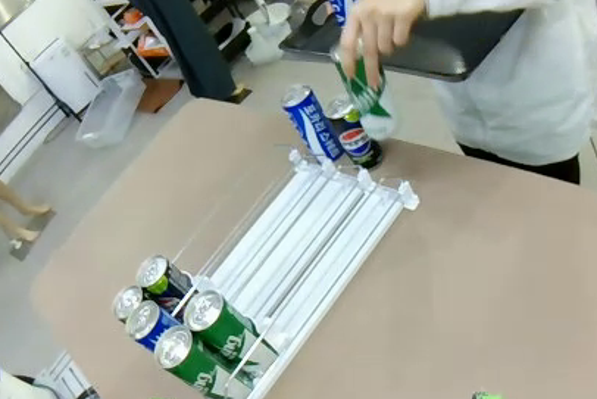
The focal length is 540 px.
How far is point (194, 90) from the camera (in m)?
2.763
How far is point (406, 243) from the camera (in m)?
0.697
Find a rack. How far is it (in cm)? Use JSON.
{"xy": [284, 262], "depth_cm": 75.9}
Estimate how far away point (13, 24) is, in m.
3.491
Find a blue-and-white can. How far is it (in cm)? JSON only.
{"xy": [300, 102], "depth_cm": 76.8}
